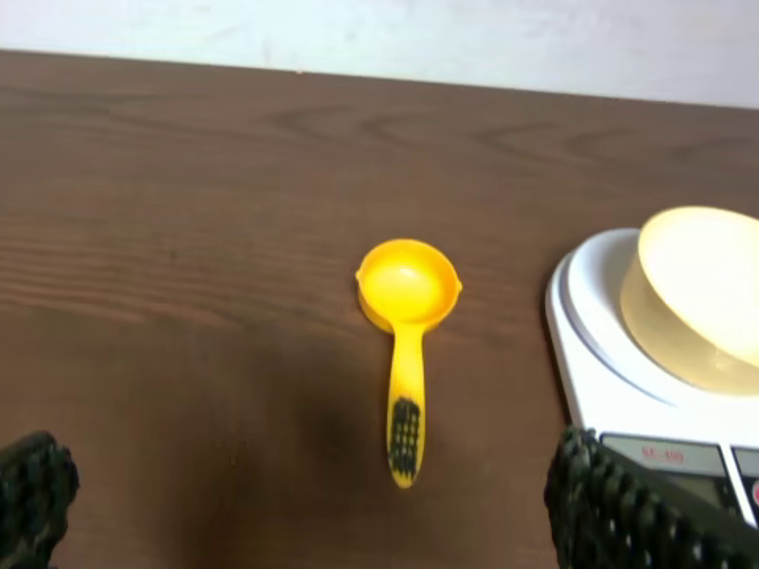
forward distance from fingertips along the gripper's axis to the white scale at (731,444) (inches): 5.5
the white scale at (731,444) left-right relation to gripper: right
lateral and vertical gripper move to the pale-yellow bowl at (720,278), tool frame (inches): right 10.3, then down 2.7
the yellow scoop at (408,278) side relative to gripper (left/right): right
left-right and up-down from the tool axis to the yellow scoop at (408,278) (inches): right 2.5, then down 3.0
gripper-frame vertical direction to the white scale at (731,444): down
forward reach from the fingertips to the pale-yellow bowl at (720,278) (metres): 0.226
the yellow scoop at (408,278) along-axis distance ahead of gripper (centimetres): 24.2
